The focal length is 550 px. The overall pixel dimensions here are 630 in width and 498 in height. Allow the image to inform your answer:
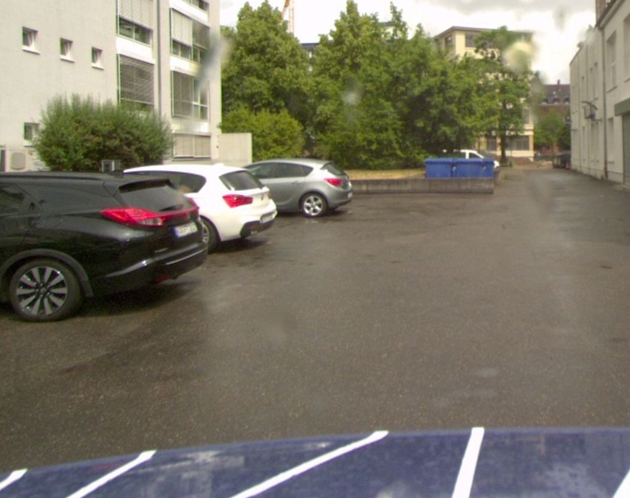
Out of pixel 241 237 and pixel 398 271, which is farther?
pixel 241 237

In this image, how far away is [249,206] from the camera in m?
9.81

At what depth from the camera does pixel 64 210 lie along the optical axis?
648 cm

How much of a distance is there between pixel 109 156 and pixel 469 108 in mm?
17863

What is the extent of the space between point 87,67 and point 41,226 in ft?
61.9

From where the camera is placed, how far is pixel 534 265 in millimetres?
7950

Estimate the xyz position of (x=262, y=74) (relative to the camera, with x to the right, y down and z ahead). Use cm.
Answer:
(-354, -1299, 4252)

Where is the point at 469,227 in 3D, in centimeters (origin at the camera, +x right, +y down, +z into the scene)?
(357, -43, 1239)

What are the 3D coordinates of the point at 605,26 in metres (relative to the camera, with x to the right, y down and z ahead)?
(14.78, -11.24, 24.33)

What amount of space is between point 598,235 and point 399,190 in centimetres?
968

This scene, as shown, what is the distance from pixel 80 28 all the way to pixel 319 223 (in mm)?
14148

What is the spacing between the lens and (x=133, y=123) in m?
17.4

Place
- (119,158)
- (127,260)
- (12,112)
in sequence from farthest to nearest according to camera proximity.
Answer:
(12,112) → (119,158) → (127,260)

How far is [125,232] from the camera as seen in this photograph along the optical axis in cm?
634

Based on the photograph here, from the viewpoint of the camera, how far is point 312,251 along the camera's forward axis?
1025cm

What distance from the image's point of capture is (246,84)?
137ft

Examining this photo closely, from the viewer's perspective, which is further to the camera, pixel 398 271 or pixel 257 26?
pixel 257 26

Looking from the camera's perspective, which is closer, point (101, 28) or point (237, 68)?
point (101, 28)

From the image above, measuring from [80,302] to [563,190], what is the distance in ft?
69.5

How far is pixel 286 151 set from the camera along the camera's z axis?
96.5 ft

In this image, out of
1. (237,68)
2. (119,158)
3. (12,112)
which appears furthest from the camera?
(237,68)

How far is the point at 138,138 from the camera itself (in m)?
17.1

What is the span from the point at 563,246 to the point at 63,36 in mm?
19556
